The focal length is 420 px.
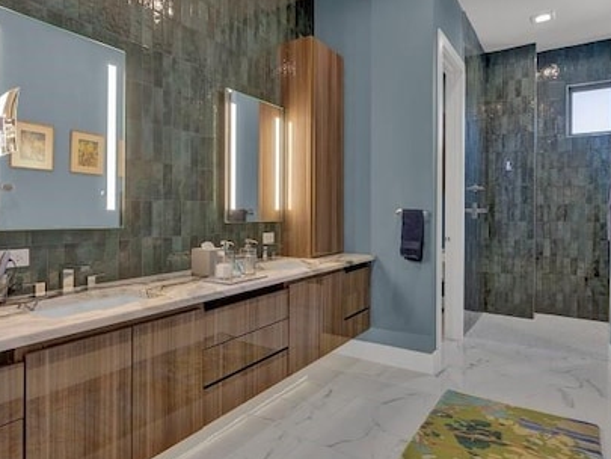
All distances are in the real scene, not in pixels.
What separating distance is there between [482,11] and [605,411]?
3.33 metres

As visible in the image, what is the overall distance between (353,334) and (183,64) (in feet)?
6.99

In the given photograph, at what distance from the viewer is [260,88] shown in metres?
2.90

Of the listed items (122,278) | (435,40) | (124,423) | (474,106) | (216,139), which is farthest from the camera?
(474,106)

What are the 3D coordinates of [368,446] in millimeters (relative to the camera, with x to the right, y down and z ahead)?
(315, 1083, 2158)

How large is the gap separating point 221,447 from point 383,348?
154 centimetres

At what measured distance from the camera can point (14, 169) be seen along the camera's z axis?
1635 mm

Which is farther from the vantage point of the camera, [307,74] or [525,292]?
[525,292]

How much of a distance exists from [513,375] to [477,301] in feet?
4.93

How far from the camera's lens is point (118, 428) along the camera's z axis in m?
1.43

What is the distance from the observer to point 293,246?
3109mm

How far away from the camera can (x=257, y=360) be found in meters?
2.10

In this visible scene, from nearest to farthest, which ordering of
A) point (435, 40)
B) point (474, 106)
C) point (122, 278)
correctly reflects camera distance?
point (122, 278) < point (435, 40) < point (474, 106)

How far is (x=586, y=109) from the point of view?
4629 millimetres

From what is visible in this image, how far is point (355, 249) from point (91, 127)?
6.99 ft

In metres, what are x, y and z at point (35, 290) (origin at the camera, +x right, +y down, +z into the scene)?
(-1.10, 0.24, 1.67)

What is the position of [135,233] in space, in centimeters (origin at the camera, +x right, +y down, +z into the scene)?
(-86, 2, 207)

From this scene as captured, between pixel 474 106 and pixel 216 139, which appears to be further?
pixel 474 106

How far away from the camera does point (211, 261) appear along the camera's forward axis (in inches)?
87.9

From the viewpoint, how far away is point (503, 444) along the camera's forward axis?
2207 millimetres

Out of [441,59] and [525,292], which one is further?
[525,292]

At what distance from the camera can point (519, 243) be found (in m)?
4.78

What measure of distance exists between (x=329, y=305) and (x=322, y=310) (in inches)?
4.0
